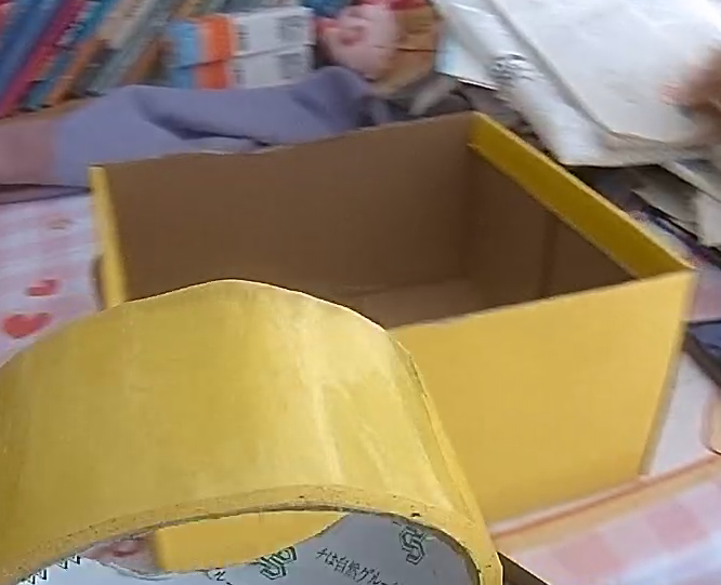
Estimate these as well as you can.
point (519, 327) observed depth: 30.0 centimetres
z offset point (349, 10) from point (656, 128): 20.4 centimetres
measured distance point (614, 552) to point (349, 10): 63.7 centimetres
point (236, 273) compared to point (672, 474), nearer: point (672, 474)
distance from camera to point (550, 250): 43.3 centimetres
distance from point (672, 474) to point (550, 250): 13.5 centimetres
